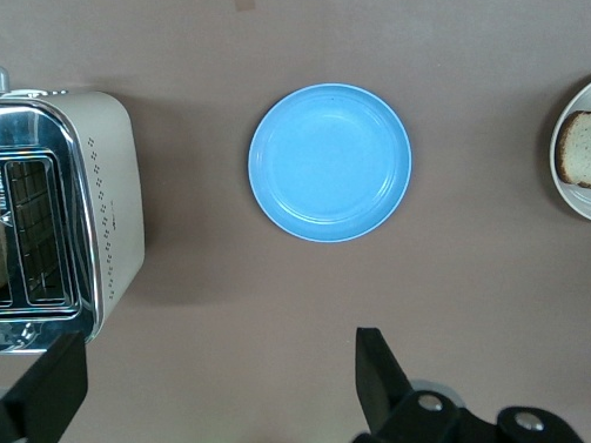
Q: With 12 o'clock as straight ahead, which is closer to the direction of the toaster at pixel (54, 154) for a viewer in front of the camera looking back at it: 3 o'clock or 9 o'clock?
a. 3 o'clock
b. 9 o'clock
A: a
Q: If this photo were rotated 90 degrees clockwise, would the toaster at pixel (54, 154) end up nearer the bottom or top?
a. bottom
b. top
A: b
